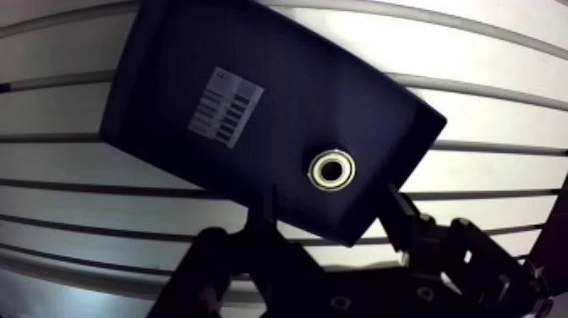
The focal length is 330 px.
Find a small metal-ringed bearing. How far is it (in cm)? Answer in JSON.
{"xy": [332, 165], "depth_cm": 23.8}
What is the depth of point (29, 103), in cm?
22.1
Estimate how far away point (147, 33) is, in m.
0.17
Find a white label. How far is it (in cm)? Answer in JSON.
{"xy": [232, 95], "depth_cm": 21.6}
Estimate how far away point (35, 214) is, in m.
0.28
